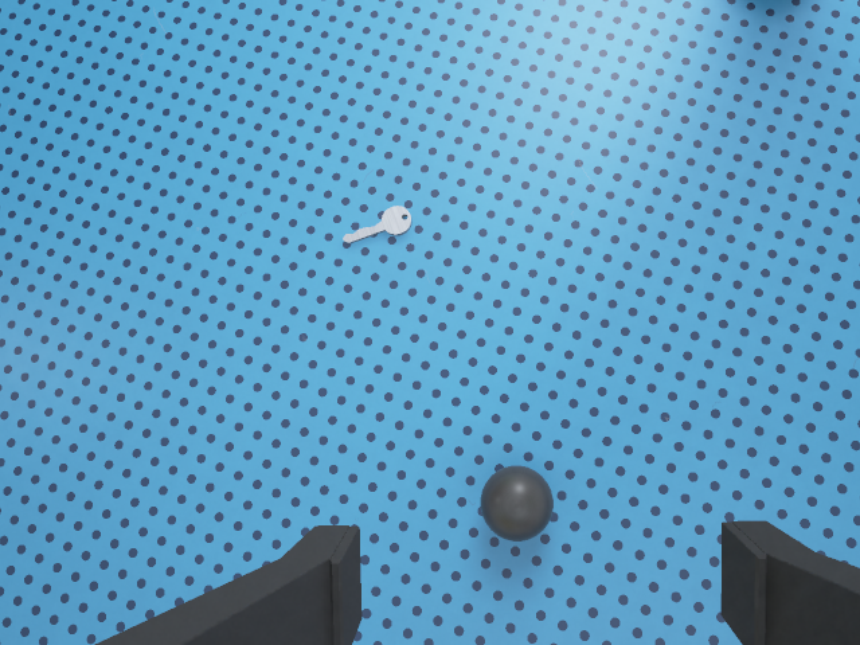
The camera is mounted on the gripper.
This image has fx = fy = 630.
Q1. Required end-effector translation to the point at 398,333? Answer in inches. A rough figure will do. Use signs: + is right and down and forward.
A1. -3, -1, 11

Q2. In end-effector terms, how much left/right and up/down until the tool tip points at the key? Answer in inches. A rough figure will do. Use signs: + is right and down.
A2. -3, -4

Q3. How much reach is still needed along the approach axis to get level with the ball? Answer in inches. A rough figure will do.
A3. 9

Q4. Along the approach vector, what's the offset from the TCP to the key? Answer in inches. A rough figure will do.
A4. 12

Q5. Along the approach axis only, how far from the fingertips to the point at 413,479? Answer in inches. A rough figure will do.
A5. 10

